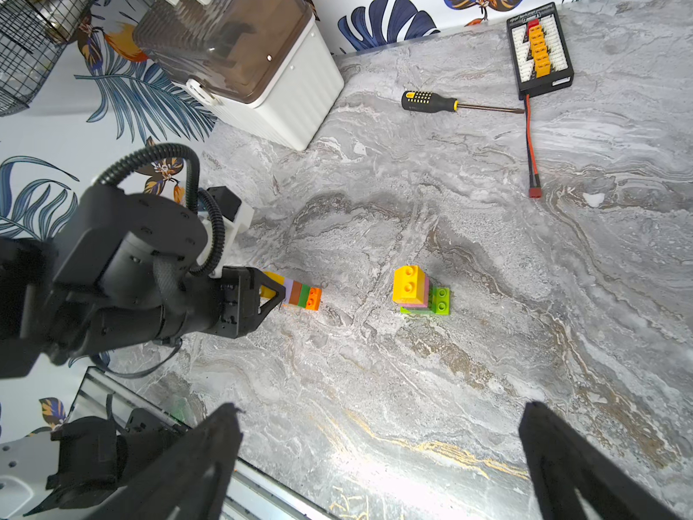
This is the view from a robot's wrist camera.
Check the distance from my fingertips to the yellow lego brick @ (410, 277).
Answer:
Roughly 8.1 in.
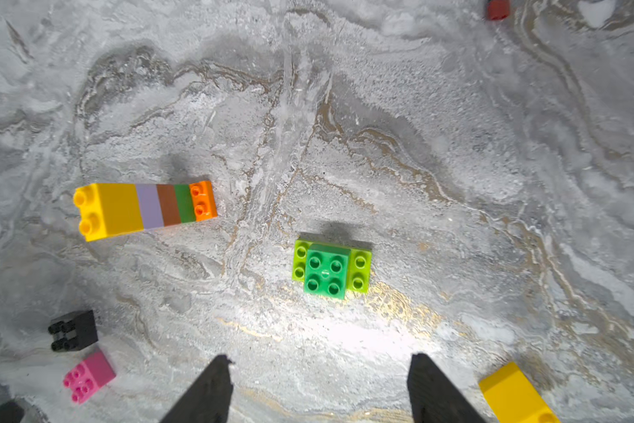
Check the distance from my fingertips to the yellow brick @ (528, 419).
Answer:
Roughly 7.3 in.
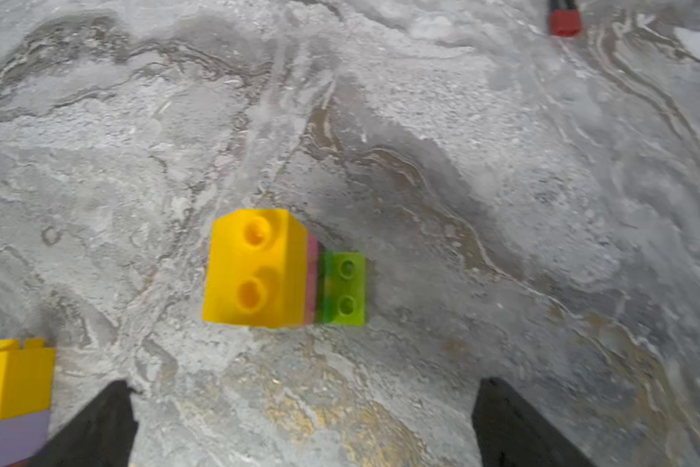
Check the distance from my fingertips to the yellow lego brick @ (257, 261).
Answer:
Roughly 1.6 in.
